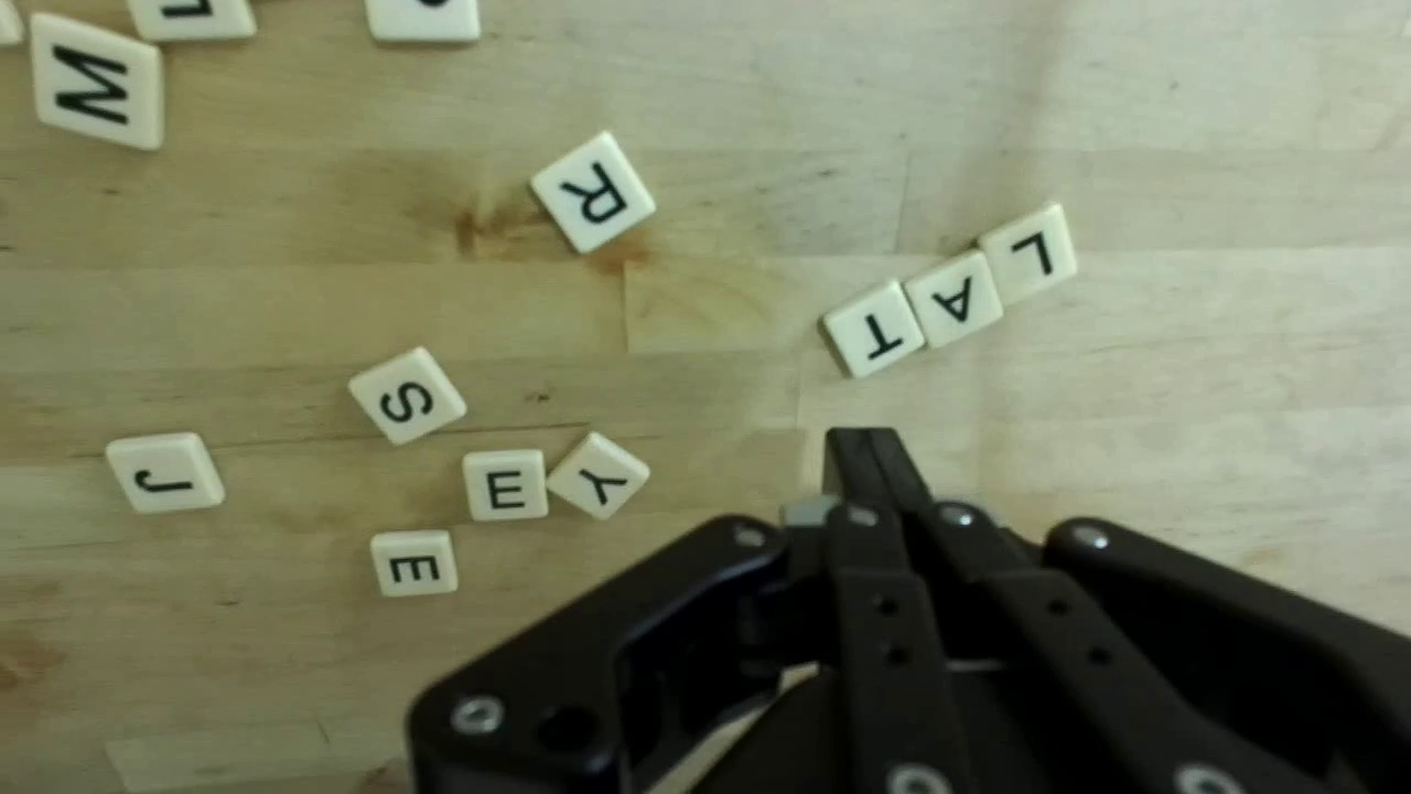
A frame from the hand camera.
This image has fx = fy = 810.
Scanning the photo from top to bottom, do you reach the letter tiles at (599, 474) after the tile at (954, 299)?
yes

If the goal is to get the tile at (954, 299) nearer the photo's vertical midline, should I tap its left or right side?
right

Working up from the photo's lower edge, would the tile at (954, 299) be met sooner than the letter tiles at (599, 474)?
no

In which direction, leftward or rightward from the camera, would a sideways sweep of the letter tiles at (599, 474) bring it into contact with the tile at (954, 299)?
rightward

